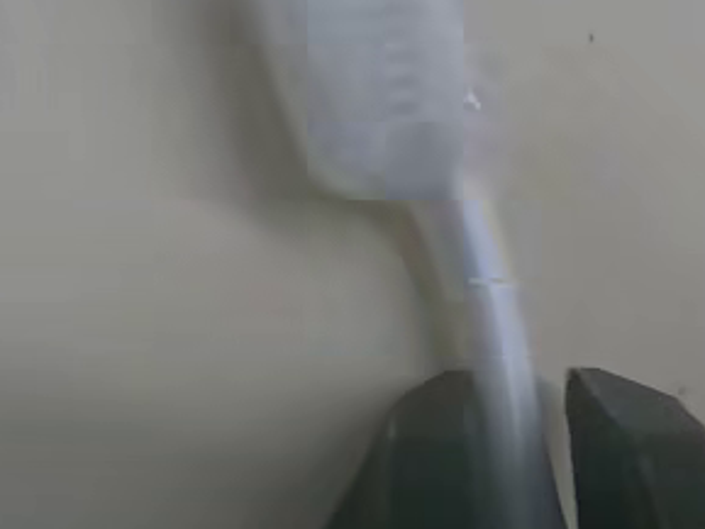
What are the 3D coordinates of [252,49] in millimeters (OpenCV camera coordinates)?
(-10, -21, 100)

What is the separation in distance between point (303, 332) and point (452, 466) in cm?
3.0

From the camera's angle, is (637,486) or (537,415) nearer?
(637,486)

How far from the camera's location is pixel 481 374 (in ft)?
0.312

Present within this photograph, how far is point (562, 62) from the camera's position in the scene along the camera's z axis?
4.14 inches

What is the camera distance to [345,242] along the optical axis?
9.9 cm

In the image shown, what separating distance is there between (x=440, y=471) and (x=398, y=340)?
0.029 metres

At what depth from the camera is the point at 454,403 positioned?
0.081m

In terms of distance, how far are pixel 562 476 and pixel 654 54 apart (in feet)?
0.161

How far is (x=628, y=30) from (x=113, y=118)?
0.185 feet

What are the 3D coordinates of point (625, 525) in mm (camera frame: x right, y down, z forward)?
(20, 19, 68)

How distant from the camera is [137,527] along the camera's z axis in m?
0.090

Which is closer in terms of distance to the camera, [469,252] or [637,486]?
[637,486]

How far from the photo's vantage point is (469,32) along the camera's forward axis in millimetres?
103

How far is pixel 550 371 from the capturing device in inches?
3.91

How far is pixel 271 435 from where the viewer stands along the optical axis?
0.311ft

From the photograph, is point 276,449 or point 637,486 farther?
point 276,449

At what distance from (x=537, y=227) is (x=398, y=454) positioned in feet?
0.125

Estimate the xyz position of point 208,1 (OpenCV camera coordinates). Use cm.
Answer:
(-1.4, -2.6, 9.9)

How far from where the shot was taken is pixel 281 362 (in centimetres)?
9.6
